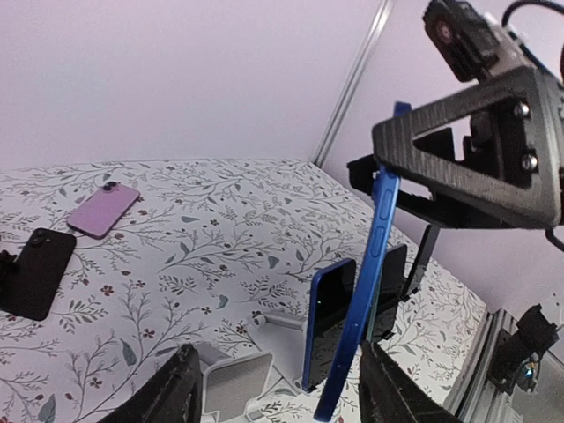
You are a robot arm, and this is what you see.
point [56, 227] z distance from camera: 36.2 cm
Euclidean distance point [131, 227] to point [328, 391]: 40.9 cm
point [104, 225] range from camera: 40.1 cm
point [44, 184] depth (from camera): 41.9 cm
